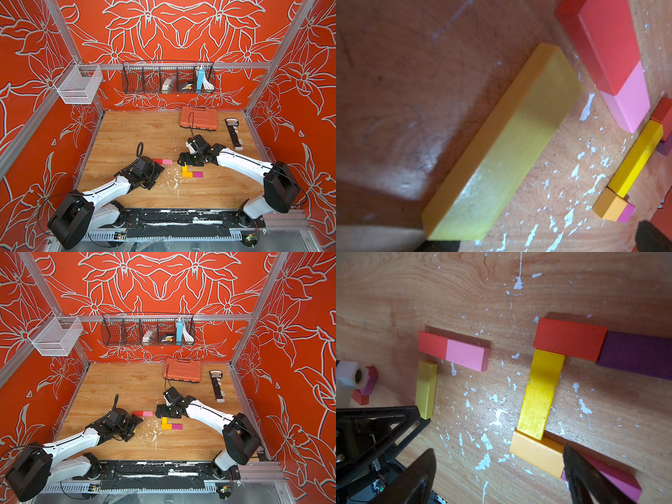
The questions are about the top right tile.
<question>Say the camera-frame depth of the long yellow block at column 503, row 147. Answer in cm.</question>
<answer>8.0 cm</answer>
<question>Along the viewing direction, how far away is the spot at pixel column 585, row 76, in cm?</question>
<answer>10.7 cm</answer>
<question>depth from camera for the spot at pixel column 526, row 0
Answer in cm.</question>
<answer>7.3 cm</answer>
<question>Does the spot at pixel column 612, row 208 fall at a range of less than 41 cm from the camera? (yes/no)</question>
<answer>yes</answer>
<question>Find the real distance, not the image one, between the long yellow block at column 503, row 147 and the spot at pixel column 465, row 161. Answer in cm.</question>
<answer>1.7 cm</answer>
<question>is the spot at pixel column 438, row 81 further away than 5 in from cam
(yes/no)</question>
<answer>no</answer>
